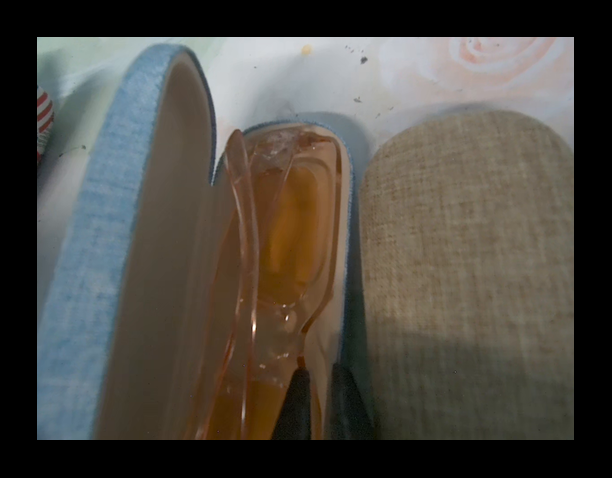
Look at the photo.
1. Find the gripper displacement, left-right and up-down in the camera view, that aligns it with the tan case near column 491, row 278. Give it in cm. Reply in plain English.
Slide 4.3 centimeters right and 3.9 centimeters up.
